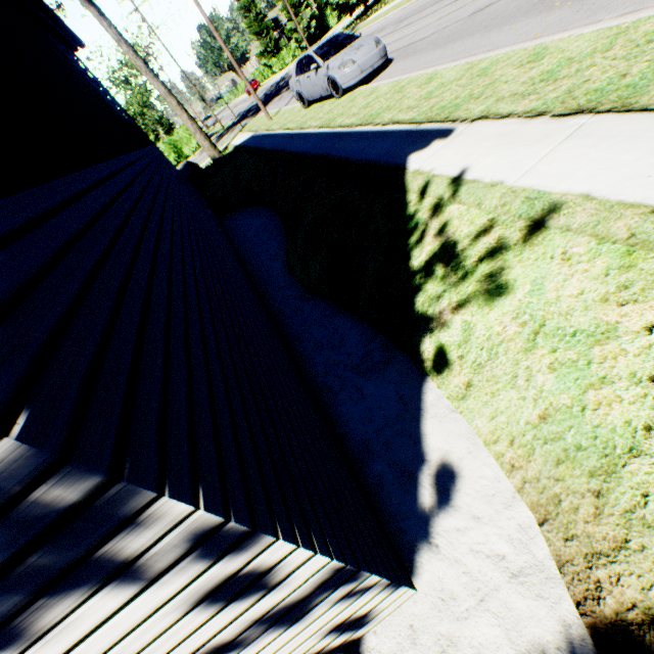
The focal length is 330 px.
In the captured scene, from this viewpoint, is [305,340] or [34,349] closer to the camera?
[34,349]

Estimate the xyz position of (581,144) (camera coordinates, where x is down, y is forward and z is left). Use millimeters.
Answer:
(-1824, 3270, -2549)

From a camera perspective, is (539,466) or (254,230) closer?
(539,466)

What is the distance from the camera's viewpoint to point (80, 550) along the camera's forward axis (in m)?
1.12

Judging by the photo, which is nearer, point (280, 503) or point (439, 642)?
point (280, 503)

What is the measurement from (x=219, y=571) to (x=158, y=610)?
0.30 metres

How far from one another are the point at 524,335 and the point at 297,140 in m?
10.4

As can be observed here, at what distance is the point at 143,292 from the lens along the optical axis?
7.14 ft

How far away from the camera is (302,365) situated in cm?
516

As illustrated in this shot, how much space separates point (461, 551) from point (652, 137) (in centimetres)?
388

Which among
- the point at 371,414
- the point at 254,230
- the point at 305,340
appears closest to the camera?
the point at 371,414

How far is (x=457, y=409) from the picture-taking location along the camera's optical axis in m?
3.38

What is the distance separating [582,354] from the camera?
2486 mm

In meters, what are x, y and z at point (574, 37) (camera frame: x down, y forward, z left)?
(-4.26, 4.81, -3.64)

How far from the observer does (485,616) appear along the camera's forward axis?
233cm

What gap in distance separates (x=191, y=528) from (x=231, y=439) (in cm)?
55

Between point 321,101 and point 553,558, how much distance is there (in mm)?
15221

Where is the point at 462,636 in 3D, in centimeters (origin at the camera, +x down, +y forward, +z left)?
(221, 234, -97)

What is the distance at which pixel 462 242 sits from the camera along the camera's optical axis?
3.74 meters

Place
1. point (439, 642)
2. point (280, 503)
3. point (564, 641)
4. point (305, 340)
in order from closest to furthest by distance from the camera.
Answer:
1. point (280, 503)
2. point (564, 641)
3. point (439, 642)
4. point (305, 340)

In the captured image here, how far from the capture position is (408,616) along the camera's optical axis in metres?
2.56

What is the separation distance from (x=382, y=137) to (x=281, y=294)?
3.77m

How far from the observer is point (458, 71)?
21.7 feet
